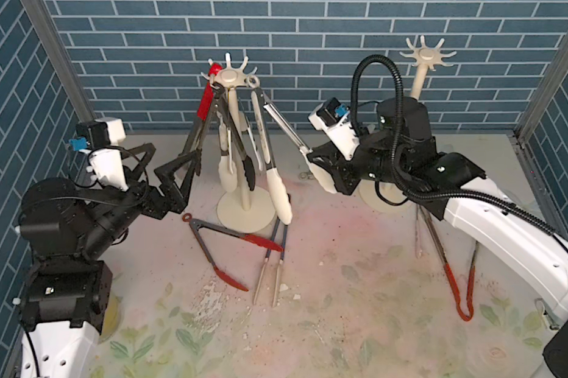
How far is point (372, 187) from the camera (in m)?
0.710
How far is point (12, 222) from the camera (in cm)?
89.9
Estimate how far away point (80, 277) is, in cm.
50.9
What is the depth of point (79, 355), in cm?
46.7
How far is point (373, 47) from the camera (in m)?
1.067
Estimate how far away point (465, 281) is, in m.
0.954
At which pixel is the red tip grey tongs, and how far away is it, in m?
(263, 242), 1.002 m
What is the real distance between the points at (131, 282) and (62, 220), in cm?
52.4
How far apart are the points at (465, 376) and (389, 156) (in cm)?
50.1
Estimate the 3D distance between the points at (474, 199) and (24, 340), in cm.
52.2
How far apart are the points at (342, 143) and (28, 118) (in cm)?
70.8
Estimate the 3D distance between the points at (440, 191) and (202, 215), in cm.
63.6
